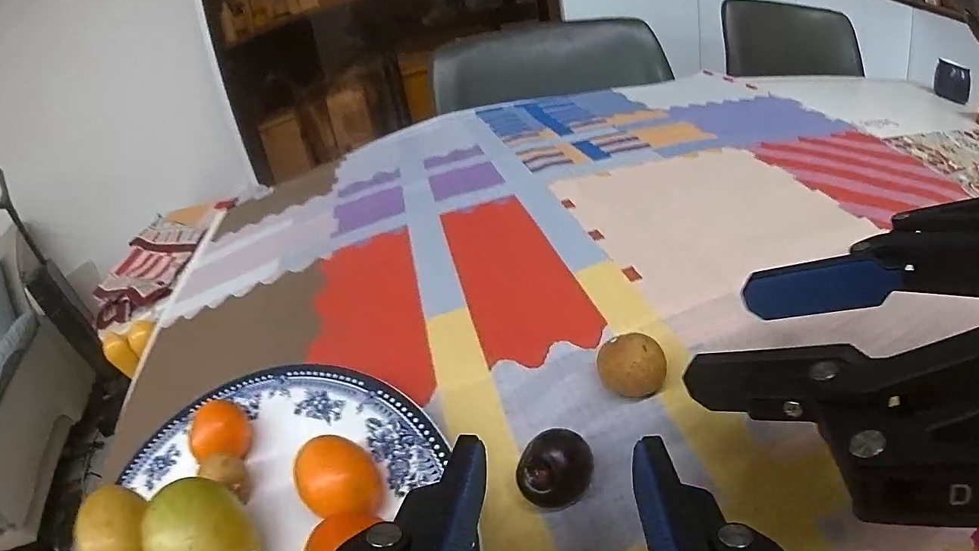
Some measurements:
Input: the tan fruit at <629, 360>, width
Measure in cm. Number only.
Output: 2.8
Input: How far apart are the tan fruit at <629, 360> and the blue-and-white patterned plate at <291, 404> in real space, point to point? Measure in cm. Number only.
Output: 15.8
